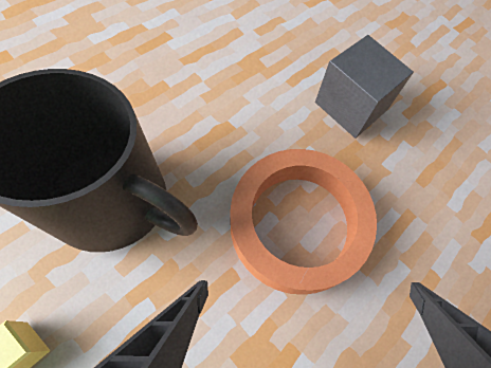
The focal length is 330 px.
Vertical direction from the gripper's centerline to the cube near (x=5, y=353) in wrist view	down
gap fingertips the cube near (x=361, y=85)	16.6 cm
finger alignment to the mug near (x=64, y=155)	left: 16.3 cm, up: 4.9 cm
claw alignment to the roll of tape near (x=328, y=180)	right: 2.0 cm, up: 2.6 cm
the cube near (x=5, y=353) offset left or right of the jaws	left: 15.7 cm
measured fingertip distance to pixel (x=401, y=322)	11.6 cm
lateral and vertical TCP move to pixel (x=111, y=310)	left: 12.2 cm, down: 4.2 cm
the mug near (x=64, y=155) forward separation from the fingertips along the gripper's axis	8.7 cm
